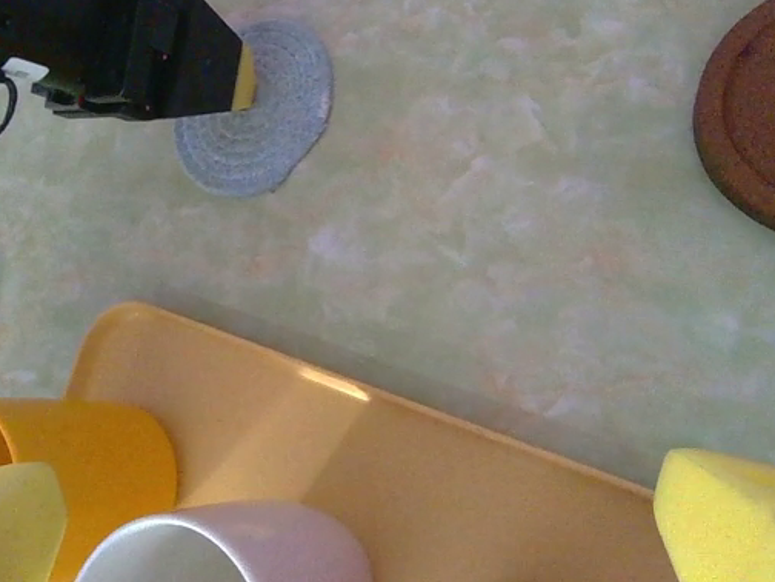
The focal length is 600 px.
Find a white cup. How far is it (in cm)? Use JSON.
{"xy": [252, 558], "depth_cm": 17.3}
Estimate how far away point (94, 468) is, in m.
0.246
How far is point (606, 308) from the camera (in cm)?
24.3
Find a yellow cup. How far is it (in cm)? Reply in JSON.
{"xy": [108, 453], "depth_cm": 25.8}
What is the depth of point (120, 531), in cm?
18.6
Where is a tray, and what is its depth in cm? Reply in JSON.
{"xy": [471, 519], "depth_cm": 24.0}
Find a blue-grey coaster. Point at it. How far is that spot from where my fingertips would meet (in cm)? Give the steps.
Where the fingertips would meet: at (358, 485), depth ≈ 9.3 cm
Blue-grey coaster: at (239, 156), depth ≈ 33.5 cm
Forward = object depth - fingertip depth = 33.5 - 9.3 = 24.2 cm
Right of the fingertips ≈ -6.2 cm
Down from the fingertips ≈ -8.9 cm
Distance = √(forward² + right² + down²) = √(24.2² + (-6.2)² + (-8.9)²) = 26.5 cm
